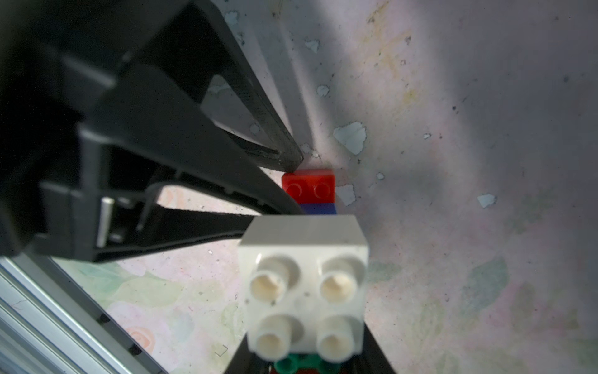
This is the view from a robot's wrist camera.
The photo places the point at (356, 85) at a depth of 12.8 centimeters.
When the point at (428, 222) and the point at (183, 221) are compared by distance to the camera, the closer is the point at (183, 221).
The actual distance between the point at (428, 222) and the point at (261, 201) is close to 12.6 centimeters.
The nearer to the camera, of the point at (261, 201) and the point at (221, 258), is the point at (261, 201).
